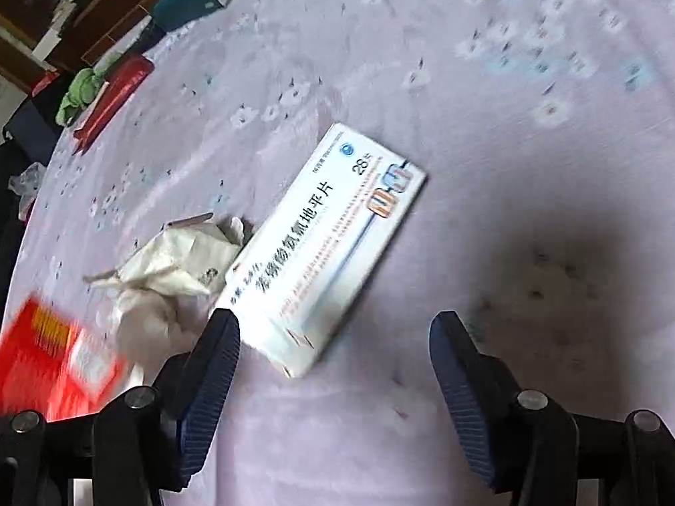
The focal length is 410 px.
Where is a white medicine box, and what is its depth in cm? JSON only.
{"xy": [321, 257], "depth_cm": 17.8}
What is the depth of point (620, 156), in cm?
14.7
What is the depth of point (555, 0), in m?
0.203
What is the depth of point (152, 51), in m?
0.557
